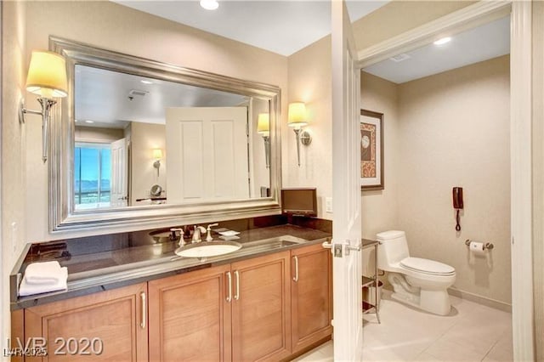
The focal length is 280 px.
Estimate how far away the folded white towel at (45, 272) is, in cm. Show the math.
Opposite edges: (23, 275), (67, 271)
True size ≈ 18.4 cm
Size in pixels = sqrt((67 - 23)^2 + (275 - 271)^2) = 44 px
Distance = focal length * true size / size in pixels = 280 * 18.4 / 44 = 117.1 cm
